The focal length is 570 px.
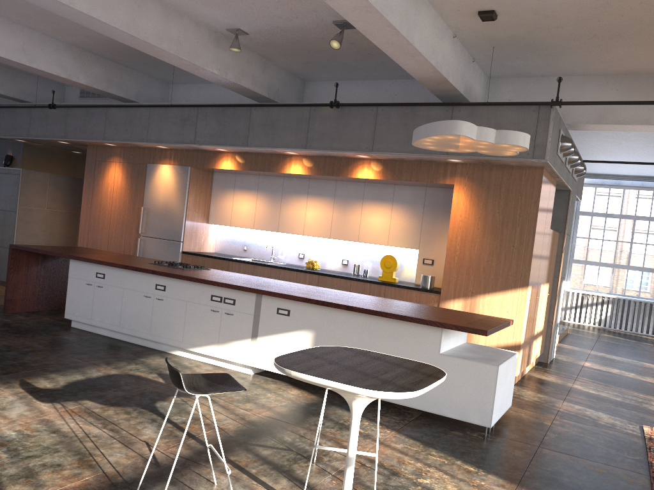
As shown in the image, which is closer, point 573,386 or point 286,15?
point 286,15

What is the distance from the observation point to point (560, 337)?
11.4m

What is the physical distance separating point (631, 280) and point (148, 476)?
1404 centimetres

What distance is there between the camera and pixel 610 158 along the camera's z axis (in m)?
12.4

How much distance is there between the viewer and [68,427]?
4.13 m

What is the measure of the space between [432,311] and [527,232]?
1927mm

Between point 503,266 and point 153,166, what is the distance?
19.9 feet

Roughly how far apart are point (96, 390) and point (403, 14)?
4302 mm

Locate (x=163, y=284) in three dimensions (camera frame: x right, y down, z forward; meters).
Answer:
(-2.21, 0.32, 6.67)

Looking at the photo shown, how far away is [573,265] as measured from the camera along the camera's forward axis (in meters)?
15.3

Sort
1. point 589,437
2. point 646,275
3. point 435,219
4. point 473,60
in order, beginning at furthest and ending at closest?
point 646,275
point 435,219
point 473,60
point 589,437

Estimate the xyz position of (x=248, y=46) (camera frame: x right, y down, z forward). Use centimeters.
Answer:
(-138, -281, 754)

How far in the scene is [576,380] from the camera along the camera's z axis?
7.81 metres

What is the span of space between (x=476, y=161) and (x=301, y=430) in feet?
13.2

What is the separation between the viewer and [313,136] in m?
7.67

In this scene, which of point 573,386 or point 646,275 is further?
point 646,275

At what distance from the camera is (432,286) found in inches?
298

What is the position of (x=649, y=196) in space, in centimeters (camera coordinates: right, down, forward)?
(765, -157, 1448)

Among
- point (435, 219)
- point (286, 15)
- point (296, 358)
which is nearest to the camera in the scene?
point (296, 358)

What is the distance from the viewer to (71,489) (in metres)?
3.24

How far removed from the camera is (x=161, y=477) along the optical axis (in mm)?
3519

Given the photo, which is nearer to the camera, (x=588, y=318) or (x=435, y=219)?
(x=435, y=219)

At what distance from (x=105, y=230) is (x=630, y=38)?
8670 millimetres
